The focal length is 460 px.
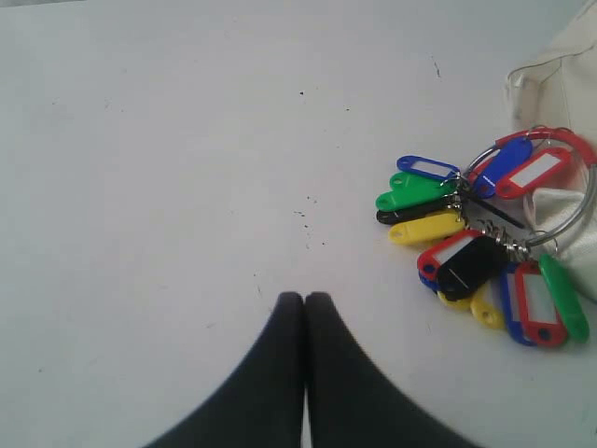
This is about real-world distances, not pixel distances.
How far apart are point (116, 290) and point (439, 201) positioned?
216 millimetres

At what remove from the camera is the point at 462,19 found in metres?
0.51

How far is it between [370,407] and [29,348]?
10.27 inches

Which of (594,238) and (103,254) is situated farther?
(103,254)

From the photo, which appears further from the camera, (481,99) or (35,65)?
(35,65)

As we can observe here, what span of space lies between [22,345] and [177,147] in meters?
0.19

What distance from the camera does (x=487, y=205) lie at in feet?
0.97

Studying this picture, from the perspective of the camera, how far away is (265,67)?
1.587 ft

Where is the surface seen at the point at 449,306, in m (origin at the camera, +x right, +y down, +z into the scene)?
(0.085, 0.057, 0.258)

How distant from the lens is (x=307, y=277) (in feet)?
0.92

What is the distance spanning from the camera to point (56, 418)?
0.23m

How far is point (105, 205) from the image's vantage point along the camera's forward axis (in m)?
0.35

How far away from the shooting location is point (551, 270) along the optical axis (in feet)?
0.82

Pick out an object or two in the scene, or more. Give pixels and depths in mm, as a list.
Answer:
- key tags (485, 246): 263 mm

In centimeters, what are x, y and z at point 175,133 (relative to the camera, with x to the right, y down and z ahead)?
(-10.9, -6.3, 41.2)

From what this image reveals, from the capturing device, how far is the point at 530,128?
12.71 inches

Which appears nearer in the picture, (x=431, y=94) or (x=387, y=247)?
(x=387, y=247)

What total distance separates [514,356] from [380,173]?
0.16 m
